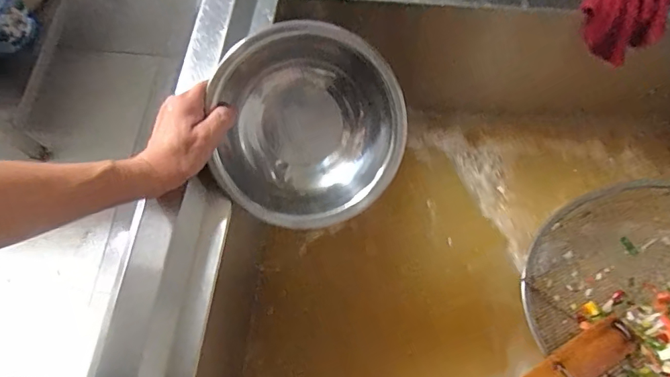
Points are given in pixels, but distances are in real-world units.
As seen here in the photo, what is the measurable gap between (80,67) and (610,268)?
4.852 feet

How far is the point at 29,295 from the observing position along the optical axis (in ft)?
3.99

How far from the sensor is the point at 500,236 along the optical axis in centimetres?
66.7

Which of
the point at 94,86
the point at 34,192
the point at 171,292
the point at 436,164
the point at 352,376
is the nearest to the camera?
the point at 34,192

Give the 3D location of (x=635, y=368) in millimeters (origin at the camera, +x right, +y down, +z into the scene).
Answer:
(296, 179, 471)

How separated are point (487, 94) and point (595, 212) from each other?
0.867 feet

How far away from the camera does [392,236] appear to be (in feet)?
2.19

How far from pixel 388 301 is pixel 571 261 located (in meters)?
0.23

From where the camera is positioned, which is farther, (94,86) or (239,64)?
(94,86)

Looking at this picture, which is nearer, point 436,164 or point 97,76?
point 436,164

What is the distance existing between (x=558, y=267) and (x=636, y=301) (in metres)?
0.09

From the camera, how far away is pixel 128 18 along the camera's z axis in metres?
1.68

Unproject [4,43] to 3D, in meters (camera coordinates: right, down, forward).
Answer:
(-0.951, -0.418, 1.237)

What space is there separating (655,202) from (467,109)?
0.943ft

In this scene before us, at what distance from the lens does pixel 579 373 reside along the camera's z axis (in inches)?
17.50

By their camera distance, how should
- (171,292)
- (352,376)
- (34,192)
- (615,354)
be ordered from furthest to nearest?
1. (352,376)
2. (615,354)
3. (171,292)
4. (34,192)

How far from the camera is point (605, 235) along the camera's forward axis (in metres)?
0.53

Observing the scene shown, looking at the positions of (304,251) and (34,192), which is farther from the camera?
(304,251)

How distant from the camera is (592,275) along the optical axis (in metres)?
0.52

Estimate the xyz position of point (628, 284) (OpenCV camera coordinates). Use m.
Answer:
(0.318, 0.105, 0.521)

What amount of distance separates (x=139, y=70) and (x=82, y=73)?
0.566 feet

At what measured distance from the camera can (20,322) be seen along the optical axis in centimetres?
119.6

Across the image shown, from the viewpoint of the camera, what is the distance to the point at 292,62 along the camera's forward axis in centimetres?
43.9
